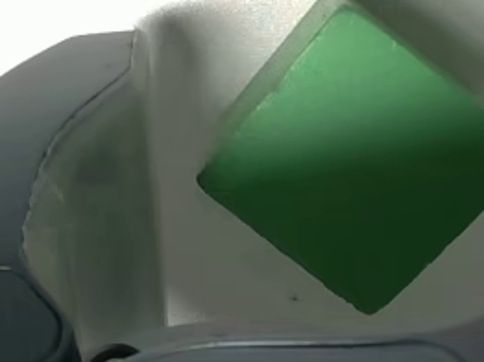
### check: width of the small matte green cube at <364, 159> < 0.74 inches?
no

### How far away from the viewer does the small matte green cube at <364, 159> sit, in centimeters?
12.4

